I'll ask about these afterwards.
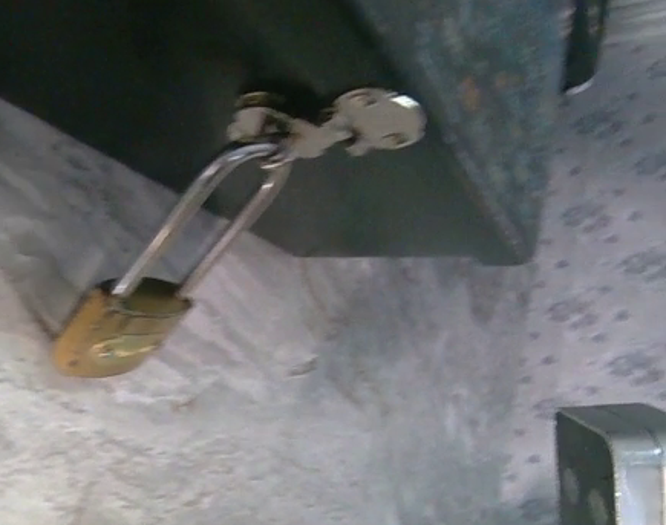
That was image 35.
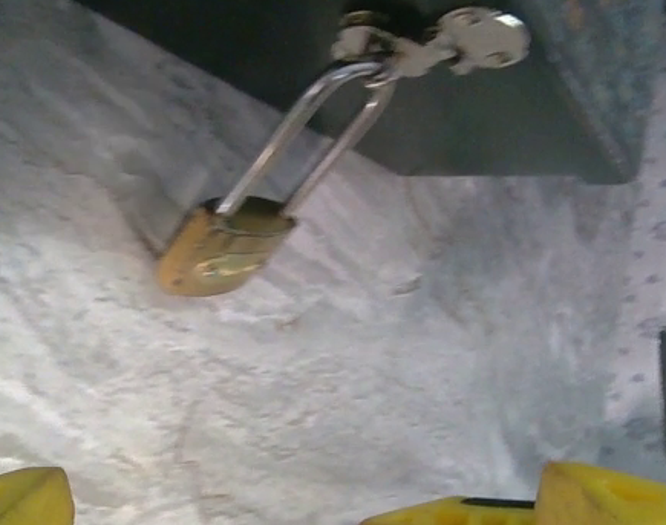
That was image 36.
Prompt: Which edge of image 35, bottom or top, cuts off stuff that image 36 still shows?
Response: Bottom.

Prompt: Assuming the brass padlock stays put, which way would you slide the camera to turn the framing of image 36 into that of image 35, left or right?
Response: Right.

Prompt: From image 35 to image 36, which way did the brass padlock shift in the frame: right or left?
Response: Right.

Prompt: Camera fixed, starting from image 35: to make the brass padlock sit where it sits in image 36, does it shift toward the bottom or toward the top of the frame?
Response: Toward the top.

